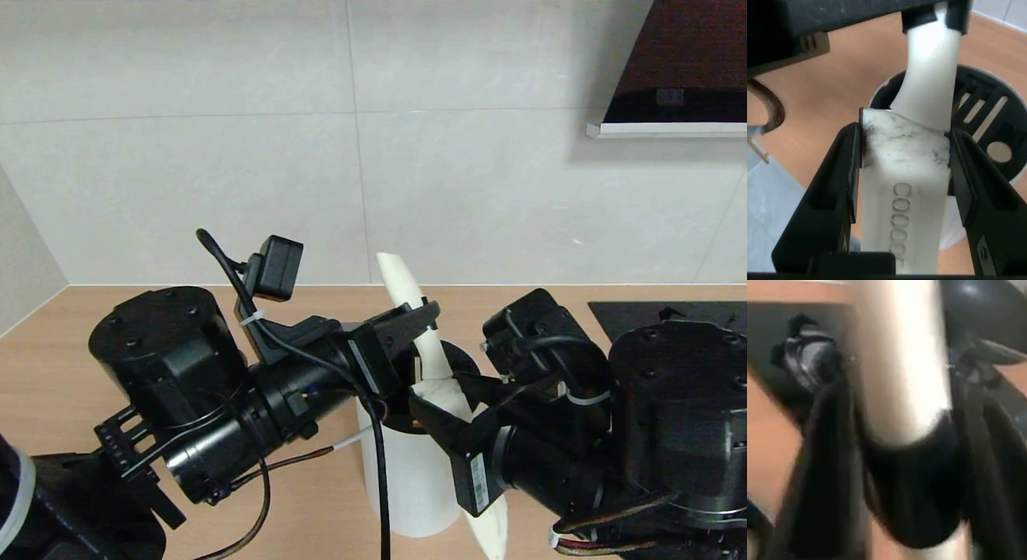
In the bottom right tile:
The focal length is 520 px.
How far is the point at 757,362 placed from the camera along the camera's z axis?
0.679 meters

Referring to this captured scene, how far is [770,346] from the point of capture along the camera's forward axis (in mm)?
724

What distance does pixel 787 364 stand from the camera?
2.351 feet

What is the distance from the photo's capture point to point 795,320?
2.460 feet

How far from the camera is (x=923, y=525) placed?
0.109 meters

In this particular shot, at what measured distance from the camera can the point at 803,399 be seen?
0.691m

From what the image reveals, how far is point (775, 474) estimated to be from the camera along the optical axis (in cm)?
55.3
